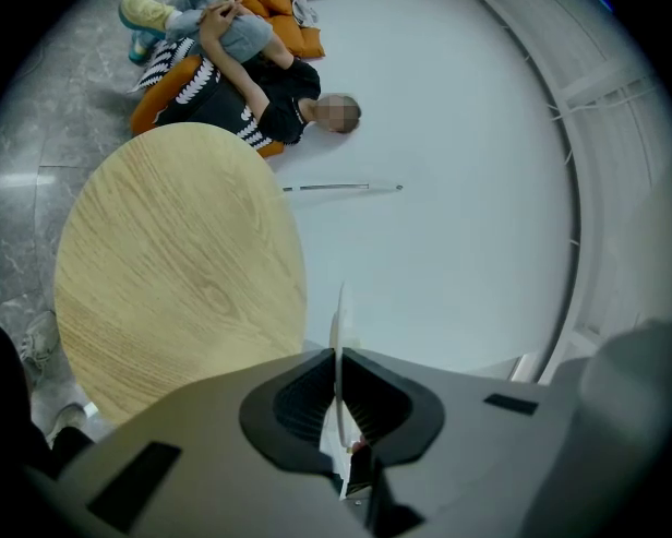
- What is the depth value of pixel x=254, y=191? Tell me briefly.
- I'd estimate 30 centimetres.
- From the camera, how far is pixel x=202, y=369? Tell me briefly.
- Its depth is about 15 centimetres.
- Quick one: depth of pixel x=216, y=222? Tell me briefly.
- Estimated at 20 centimetres.
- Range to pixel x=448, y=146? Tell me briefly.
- It's roughly 64 centimetres from the lens.
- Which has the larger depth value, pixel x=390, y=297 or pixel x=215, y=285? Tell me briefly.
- It's pixel x=390, y=297.
